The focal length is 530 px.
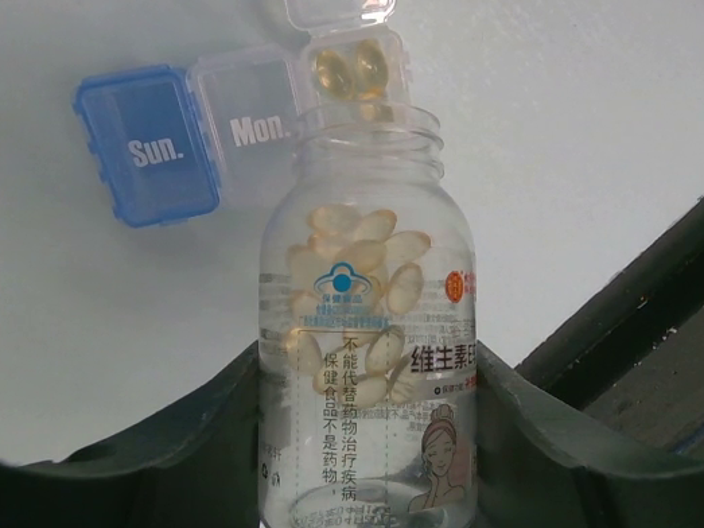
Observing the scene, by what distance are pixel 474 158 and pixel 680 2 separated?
82 mm

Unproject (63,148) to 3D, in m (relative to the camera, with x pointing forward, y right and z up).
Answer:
(0.153, -0.081, 0.033)

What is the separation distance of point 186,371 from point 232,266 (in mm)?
43

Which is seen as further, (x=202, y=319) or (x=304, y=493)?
(x=202, y=319)

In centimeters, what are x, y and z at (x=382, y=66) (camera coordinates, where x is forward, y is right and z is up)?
(15.7, 0.9, 5.9)

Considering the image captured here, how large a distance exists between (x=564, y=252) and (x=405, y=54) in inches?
3.69

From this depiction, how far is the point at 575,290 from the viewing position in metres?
0.201

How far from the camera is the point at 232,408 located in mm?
99

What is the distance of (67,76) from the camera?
14.6cm

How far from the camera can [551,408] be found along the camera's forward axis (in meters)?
0.094

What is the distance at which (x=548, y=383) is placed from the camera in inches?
8.58

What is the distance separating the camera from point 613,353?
21.7cm

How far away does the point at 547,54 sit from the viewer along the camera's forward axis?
16.4cm

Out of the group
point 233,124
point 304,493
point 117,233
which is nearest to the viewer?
point 304,493

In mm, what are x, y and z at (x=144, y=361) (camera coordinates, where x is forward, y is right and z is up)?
(182, -71, -33)

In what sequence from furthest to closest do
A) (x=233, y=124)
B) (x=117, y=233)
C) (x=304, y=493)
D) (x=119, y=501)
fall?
(x=117, y=233), (x=233, y=124), (x=304, y=493), (x=119, y=501)

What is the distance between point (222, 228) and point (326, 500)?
95 mm

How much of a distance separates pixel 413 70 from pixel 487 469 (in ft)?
0.375

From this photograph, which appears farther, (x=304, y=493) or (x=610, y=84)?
(x=610, y=84)

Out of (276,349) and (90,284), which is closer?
(276,349)

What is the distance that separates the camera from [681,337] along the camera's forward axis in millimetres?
218

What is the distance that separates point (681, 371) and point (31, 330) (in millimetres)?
255

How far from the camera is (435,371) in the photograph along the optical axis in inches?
4.21
